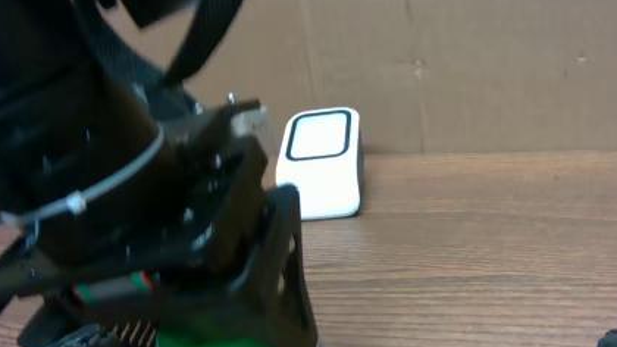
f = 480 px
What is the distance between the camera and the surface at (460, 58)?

The camera is 22.3 in from the surface at (460, 58).

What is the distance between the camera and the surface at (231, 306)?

The camera is 6.4 in from the surface at (231, 306).

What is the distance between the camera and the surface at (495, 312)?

The camera is 13.5 in from the surface at (495, 312).

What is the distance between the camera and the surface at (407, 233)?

The camera is 18.4 in from the surface at (407, 233).

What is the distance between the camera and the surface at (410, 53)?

The camera is 23.2 in from the surface at (410, 53).

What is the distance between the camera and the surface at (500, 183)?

The camera is 20.4 in from the surface at (500, 183).

